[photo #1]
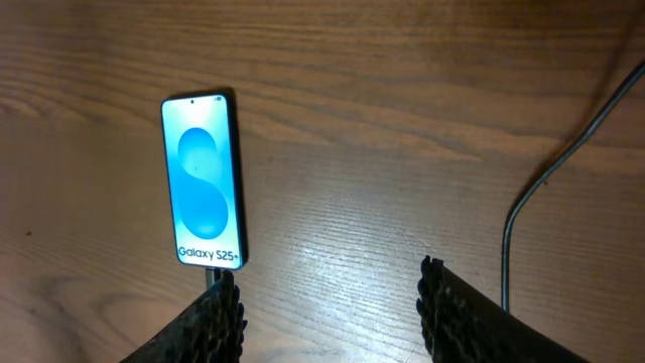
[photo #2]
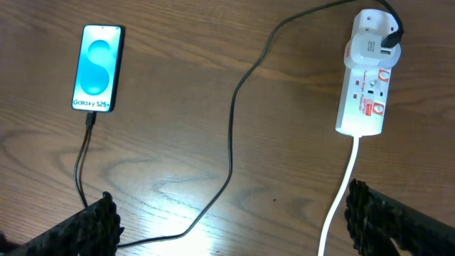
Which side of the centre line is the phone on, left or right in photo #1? left
